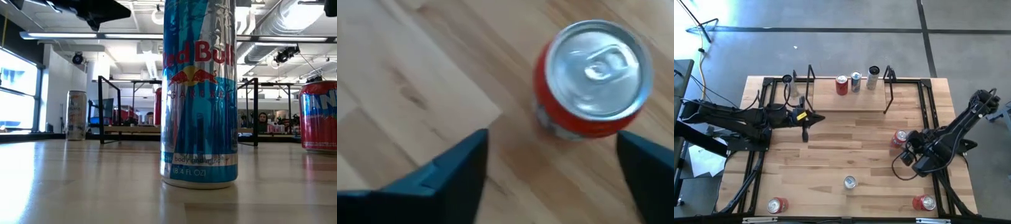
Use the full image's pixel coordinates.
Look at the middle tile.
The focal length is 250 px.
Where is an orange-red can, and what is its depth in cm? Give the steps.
Pixel: (595, 80)
Opposite edges: (586, 21), (599, 137)
Size in the image = √((599 - 586)² + (137 - 21)²) = 117 px
Real size ≈ 6.5 cm
Distance from the camera = focal length · real size / size in the image = 250 · 6.5 / 117 = 13.9 cm
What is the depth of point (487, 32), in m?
0.264
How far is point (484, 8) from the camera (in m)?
0.270
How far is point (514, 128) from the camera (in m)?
0.244
